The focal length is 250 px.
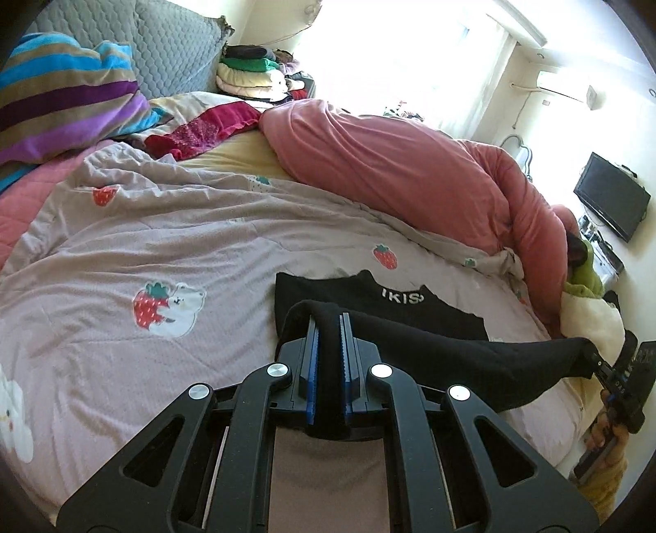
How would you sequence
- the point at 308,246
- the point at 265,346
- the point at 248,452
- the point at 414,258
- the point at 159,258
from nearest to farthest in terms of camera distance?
the point at 248,452, the point at 265,346, the point at 159,258, the point at 308,246, the point at 414,258

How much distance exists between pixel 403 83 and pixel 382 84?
0.26 metres

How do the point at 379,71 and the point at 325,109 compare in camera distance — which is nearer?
the point at 325,109

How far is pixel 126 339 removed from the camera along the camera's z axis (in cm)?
20.7

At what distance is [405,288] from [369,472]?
0.34m

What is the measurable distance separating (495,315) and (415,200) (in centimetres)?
34.6

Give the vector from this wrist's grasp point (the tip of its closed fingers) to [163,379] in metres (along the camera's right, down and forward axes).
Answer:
(-0.166, 0.085, 0.064)

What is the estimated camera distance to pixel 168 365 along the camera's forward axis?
0.689 ft

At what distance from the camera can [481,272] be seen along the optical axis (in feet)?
2.06

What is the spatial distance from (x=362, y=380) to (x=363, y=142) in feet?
1.98

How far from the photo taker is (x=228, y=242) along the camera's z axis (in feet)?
1.26

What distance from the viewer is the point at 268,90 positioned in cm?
146.8

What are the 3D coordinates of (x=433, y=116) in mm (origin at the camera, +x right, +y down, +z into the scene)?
(1289, -1768, 2524)

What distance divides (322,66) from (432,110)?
139.9 centimetres

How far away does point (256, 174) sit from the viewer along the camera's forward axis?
0.61 meters

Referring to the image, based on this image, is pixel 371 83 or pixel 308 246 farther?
pixel 371 83

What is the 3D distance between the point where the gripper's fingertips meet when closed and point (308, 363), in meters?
0.05

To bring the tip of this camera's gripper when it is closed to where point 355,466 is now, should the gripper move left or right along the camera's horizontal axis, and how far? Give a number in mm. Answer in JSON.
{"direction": "right", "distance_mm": 29}

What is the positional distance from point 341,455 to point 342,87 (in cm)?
296.4

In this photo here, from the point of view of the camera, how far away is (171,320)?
255mm

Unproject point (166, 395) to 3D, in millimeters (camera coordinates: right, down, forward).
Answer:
(-157, 130, 183)

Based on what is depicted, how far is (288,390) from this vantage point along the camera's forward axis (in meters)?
0.07

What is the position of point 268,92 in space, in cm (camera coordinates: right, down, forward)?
(-42.0, -120.8, 147.4)

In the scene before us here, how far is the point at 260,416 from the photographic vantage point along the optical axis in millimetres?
57

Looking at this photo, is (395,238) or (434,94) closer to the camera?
(395,238)

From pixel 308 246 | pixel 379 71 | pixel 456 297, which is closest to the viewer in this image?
pixel 308 246

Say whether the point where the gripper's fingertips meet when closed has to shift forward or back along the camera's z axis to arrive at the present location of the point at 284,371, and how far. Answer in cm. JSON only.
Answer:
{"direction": "back", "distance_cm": 5.4}
